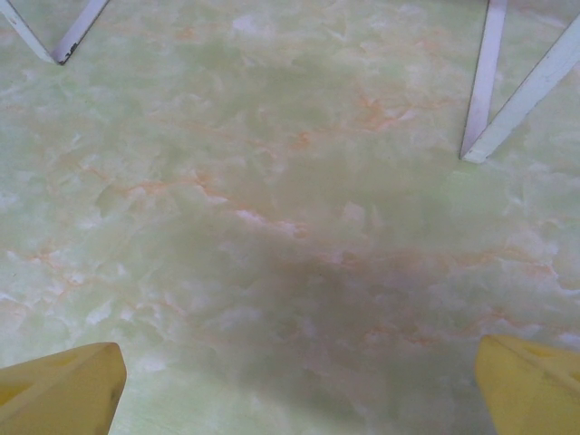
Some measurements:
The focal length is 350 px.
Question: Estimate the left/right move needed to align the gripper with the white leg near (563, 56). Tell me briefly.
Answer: It's 10.0 cm to the right.

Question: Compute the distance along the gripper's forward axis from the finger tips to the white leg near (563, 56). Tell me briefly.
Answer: 7.6 cm or so.

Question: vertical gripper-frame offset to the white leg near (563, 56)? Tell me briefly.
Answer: Target offset 7.2 cm up.

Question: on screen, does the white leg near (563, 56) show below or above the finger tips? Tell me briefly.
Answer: In the image, the white leg near (563, 56) is above the finger tips.

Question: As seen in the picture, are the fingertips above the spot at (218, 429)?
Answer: Yes.

